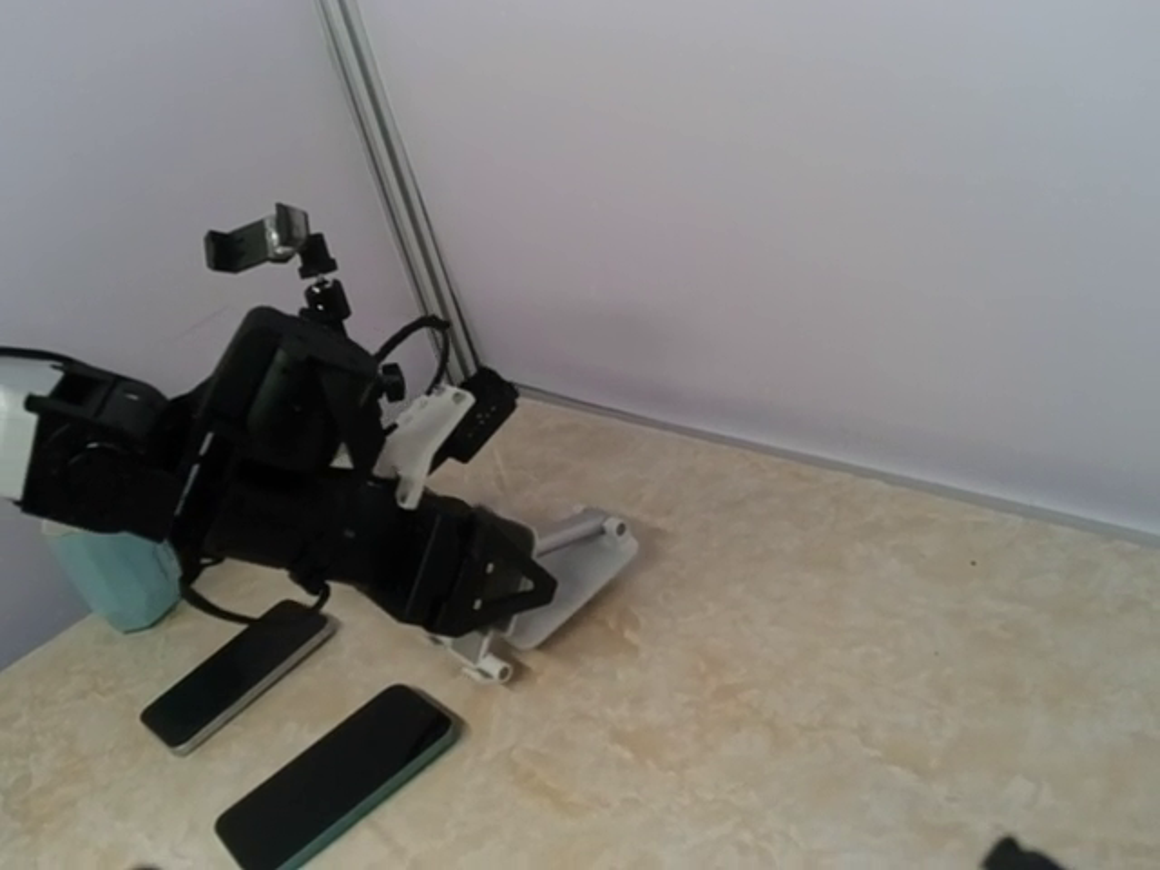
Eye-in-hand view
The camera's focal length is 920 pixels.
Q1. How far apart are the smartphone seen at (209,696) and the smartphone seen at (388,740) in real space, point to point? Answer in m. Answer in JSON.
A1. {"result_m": 0.17}

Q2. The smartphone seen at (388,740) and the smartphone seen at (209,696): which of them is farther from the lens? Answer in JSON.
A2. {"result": "smartphone seen at (209,696)"}

